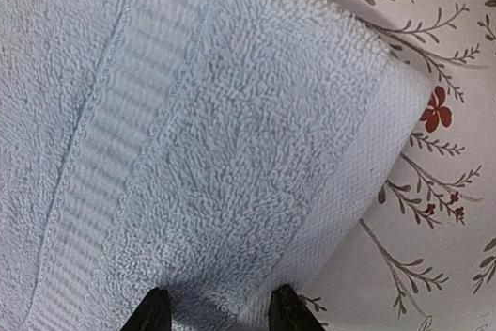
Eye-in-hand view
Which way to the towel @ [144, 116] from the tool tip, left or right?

Left.

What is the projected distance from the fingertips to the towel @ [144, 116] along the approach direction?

1.9 cm.

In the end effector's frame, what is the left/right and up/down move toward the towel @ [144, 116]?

Left by 2.1 cm and up by 5.5 cm.

